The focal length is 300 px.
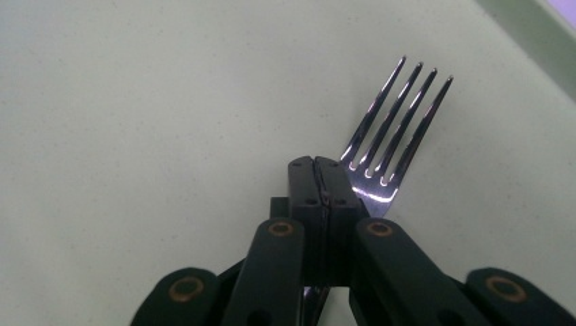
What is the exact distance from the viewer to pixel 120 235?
120 mm

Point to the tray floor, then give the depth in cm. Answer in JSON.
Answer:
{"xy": [135, 102], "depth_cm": 12.7}

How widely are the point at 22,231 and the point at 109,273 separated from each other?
0.042 meters

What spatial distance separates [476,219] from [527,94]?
0.053 metres

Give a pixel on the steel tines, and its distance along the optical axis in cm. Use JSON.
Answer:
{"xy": [402, 122], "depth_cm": 11.7}

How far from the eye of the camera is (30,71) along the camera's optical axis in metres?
0.132

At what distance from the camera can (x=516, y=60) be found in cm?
11.6

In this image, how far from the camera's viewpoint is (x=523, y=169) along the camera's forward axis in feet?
0.366

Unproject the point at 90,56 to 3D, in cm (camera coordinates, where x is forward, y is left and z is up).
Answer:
(13.1, 8.8, 4.8)

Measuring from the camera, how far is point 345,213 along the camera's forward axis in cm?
7.4

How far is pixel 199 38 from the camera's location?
0.423 ft

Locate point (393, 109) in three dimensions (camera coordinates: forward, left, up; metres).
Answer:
(0.118, -0.042, 0.021)

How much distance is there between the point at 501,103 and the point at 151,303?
0.439 ft

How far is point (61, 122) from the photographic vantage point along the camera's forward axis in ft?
0.420

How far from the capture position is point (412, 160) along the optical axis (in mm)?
116

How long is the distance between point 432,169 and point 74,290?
0.151 metres
